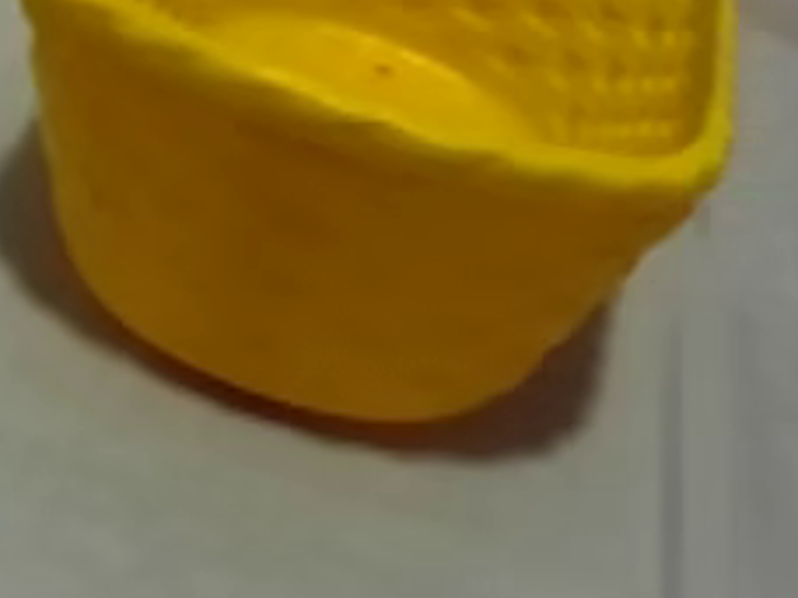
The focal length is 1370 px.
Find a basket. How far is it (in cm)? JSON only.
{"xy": [383, 15], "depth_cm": 47.1}
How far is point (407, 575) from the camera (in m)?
0.335
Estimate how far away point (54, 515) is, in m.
0.314
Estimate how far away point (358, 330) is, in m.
0.328
